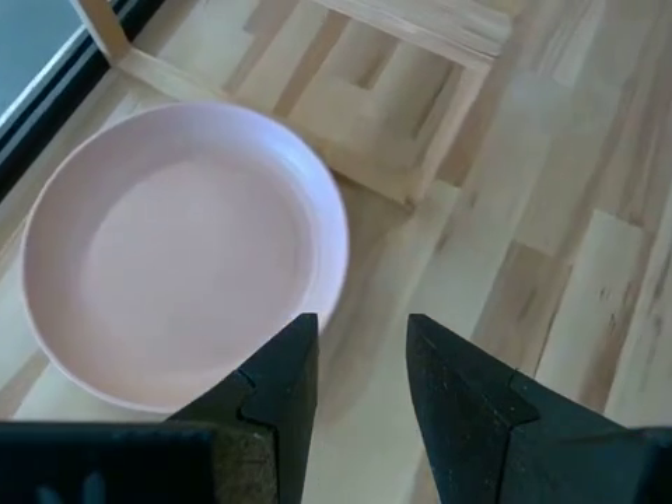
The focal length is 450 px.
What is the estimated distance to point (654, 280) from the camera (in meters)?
0.30

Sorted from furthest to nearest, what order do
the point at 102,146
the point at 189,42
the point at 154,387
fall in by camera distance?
1. the point at 189,42
2. the point at 102,146
3. the point at 154,387

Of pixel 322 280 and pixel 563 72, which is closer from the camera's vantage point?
pixel 322 280

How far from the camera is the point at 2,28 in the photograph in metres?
1.40

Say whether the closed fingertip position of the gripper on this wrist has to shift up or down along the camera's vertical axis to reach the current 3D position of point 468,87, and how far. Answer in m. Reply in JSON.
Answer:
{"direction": "up", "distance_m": 0.088}

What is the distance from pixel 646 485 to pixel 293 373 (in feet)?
0.16

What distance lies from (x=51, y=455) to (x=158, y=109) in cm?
30.0

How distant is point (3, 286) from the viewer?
0.931ft

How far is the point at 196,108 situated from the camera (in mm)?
300

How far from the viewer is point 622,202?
0.32 m

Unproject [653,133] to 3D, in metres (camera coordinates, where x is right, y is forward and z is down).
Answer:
(0.235, 0.338, -0.088)

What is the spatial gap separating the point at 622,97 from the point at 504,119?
9.6cm

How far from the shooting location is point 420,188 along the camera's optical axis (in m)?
0.28

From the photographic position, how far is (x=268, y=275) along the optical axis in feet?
0.96

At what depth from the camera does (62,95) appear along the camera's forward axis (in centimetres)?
31.5

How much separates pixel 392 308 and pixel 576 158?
0.18 metres

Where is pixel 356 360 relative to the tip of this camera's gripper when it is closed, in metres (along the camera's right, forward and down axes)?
(0.004, 0.168, 0.046)

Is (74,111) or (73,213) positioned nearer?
(73,213)

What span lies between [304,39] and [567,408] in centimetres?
35.1

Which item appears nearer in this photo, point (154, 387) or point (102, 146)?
point (154, 387)

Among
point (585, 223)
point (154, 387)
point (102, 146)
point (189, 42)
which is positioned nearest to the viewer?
point (154, 387)

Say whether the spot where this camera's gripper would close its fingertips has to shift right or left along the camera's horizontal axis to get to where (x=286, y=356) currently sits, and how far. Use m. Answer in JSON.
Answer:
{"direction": "left", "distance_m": 0.017}

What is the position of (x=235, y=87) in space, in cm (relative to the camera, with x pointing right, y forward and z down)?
(-7.5, 33.8, -12.3)

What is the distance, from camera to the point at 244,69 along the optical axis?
344 millimetres

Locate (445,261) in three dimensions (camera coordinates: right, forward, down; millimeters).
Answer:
(72, 300, 6)

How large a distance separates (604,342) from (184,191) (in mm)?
291

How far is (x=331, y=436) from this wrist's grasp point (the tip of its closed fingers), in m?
0.18
